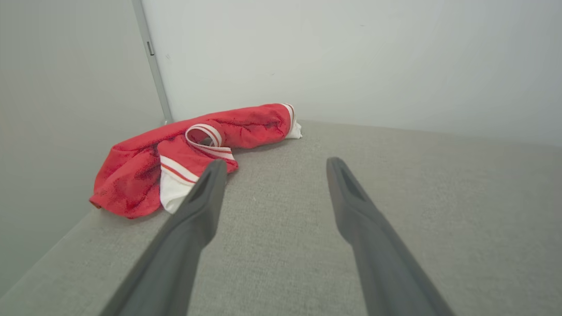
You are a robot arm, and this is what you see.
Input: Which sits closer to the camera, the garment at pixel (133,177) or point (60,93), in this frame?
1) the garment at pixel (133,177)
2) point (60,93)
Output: 1
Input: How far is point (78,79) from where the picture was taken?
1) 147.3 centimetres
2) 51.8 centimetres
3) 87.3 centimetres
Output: 2
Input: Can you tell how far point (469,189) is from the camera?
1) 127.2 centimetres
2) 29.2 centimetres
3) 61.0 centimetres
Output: 2
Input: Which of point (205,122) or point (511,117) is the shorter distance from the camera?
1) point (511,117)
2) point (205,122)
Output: 2
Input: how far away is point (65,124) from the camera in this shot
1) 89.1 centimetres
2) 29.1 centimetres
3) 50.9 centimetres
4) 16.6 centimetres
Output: 3
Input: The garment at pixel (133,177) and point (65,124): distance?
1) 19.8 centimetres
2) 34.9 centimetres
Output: 2
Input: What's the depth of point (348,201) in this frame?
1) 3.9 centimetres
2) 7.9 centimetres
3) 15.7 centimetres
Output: 2
